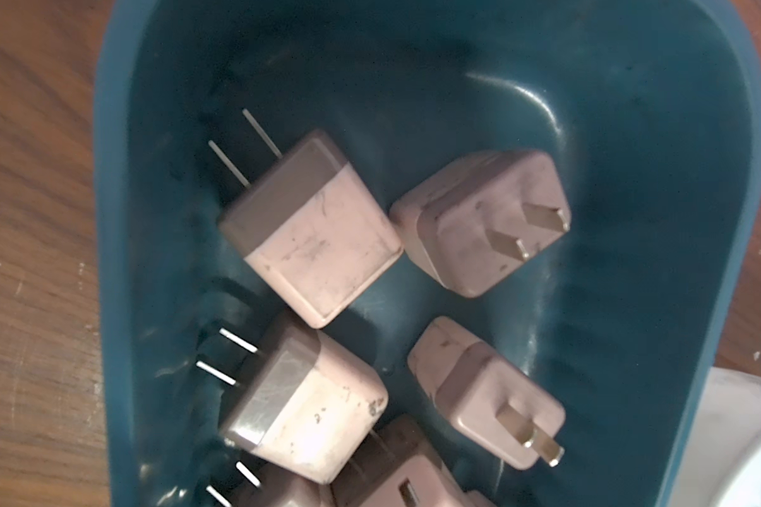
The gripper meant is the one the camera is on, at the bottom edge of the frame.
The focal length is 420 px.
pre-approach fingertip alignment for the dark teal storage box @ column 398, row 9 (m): 0.007 to the right and 0.093 up
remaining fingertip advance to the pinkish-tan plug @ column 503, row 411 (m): 0.035
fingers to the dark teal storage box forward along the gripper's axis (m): 0.076
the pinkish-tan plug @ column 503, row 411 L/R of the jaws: right
